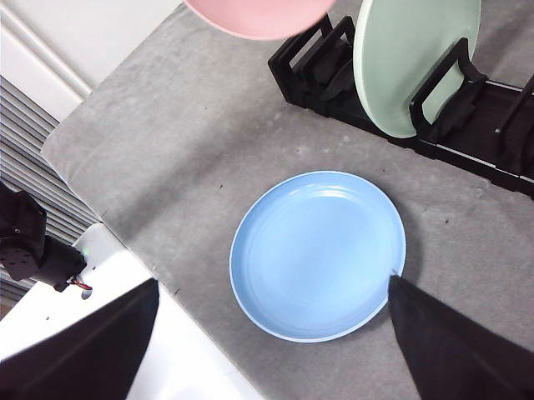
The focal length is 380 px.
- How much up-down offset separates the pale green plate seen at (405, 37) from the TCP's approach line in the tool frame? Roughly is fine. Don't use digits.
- Nine centimetres up.
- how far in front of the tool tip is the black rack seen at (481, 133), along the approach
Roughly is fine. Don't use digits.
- Thirty-two centimetres.
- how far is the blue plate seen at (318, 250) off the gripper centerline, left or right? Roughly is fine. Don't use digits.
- Five centimetres right.
